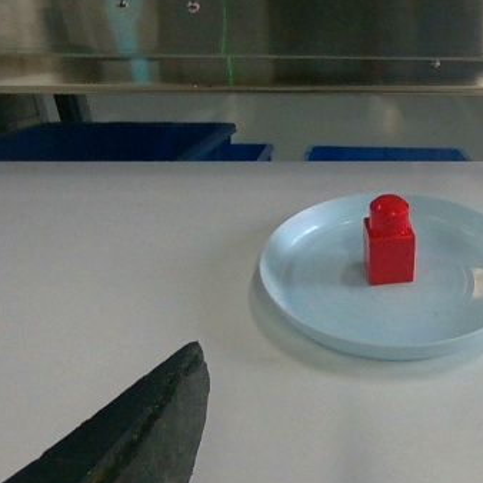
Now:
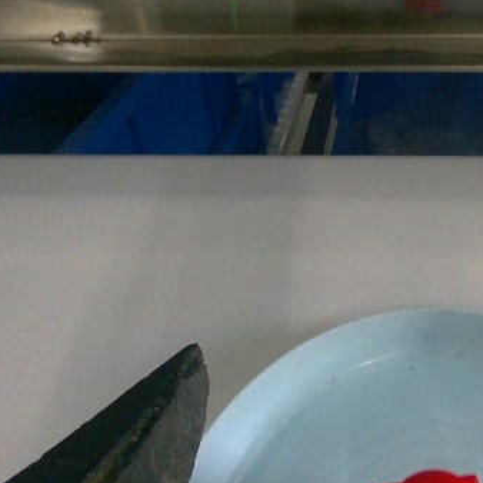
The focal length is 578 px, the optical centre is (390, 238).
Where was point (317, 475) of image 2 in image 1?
[331, 253]
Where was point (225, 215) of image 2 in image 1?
[267, 181]
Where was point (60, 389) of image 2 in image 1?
[189, 238]
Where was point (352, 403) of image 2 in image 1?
[345, 233]
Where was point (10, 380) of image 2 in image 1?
[161, 237]
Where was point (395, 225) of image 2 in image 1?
[362, 183]
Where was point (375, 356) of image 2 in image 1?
[356, 218]
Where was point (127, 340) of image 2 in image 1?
[222, 223]
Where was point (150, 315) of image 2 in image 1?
[233, 214]
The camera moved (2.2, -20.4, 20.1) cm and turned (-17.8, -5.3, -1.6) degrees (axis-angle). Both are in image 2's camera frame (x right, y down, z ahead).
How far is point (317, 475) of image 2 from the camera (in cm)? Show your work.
In image 1: (331, 253)
Lens distortion: small
Without the rotation = (331, 253) rotated by (17.8, 5.3, 1.6) degrees = (386, 68)
Shift in y = 68 - 475 = -407 px
Pixels from centre = 68 - 238 = -170 px
Depth = (focal length * move down - pixels from centre * move ahead) / shift = (578 * (-20.4) - (-170) * 20.1) / (-407) = (-11791.2 - (-3417)) / (-407) = -8374.2 / (-407) = 20.6 cm
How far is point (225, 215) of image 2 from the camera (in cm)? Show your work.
In image 1: (267, 181)
Lens distortion: small
Without the rotation = (267, 181) rotated by (17.8, 5.3, 1.6) degrees = (319, -13)
Shift in y = -13 - 215 = -228 px
Pixels from centre = -13 - 238 = -251 px
Depth = (focal length * move down - pixels from centre * move ahead) / shift = (578 * (-20.4) - (-251) * 20.1) / (-228) = (-11791.2 - (-5045.1)) / (-228) = -6746.1 / (-228) = 29.6 cm
